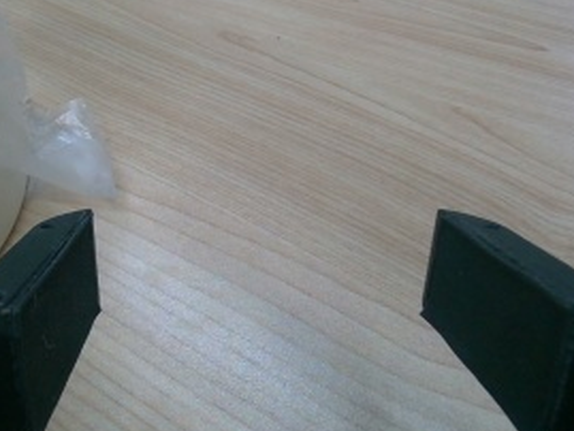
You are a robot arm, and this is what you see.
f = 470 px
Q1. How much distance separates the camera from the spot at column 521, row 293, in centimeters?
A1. 7.6

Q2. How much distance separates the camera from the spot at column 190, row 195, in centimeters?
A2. 17.7

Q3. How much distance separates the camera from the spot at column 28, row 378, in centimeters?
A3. 6.3

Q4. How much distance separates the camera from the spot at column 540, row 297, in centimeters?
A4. 7.3

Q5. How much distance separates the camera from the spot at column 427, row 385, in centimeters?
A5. 14.5

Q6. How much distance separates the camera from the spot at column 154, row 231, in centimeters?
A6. 16.8

